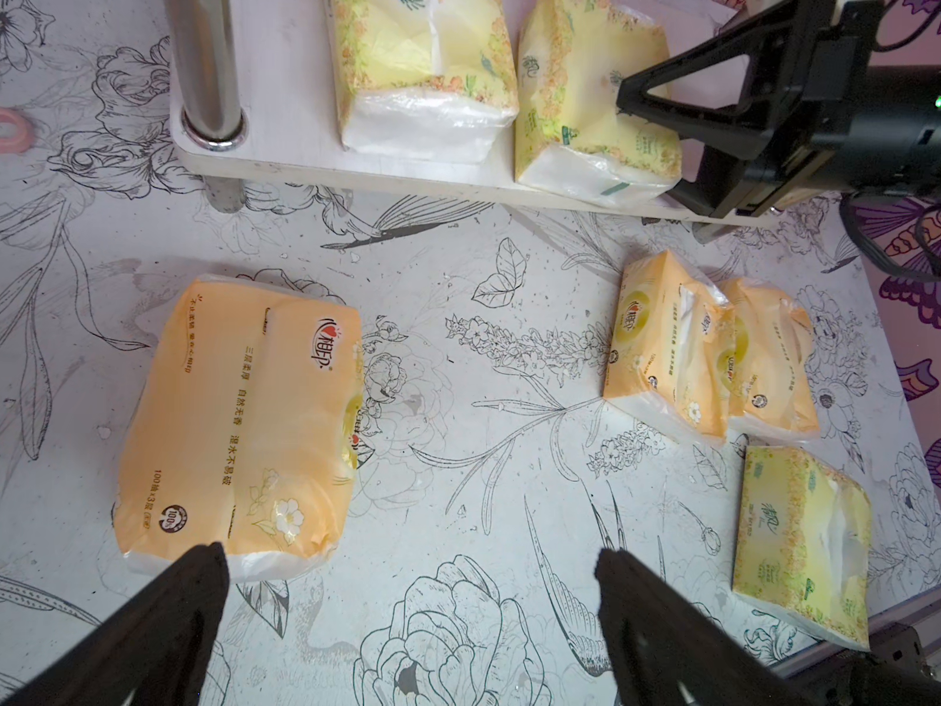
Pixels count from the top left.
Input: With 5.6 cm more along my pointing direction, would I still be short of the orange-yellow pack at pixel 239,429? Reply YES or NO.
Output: YES
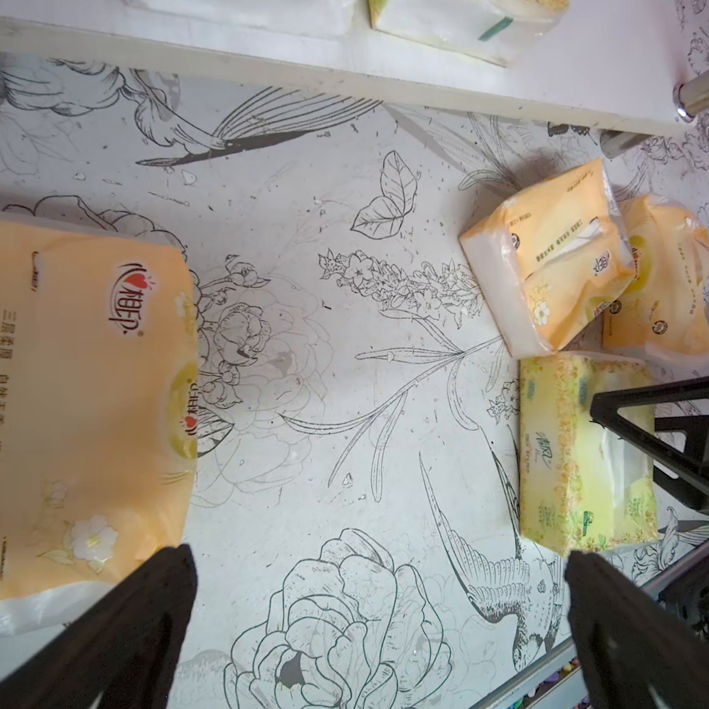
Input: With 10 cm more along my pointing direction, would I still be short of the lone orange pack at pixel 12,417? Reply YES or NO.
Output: NO
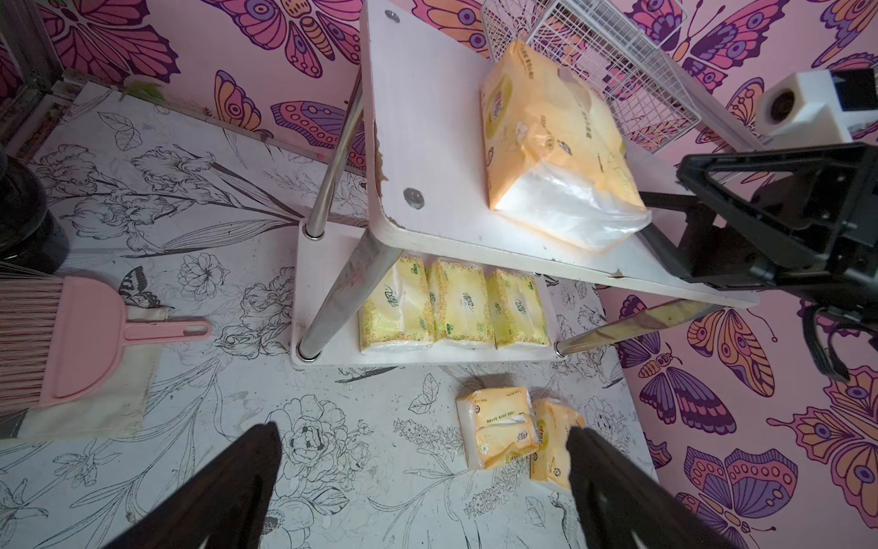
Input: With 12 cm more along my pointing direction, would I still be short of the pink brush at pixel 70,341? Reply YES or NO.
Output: YES
